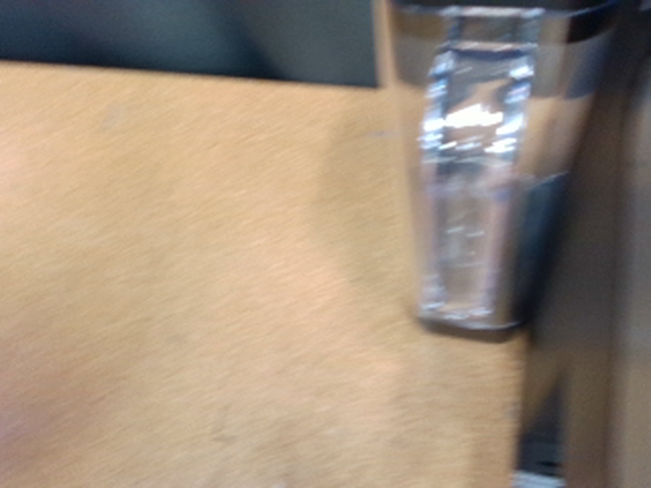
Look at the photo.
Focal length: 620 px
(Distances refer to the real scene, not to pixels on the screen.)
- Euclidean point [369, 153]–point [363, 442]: 23.2 centimeters
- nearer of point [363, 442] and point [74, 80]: point [363, 442]
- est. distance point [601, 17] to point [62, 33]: 56.1 centimeters
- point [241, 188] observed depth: 52.0 centimeters
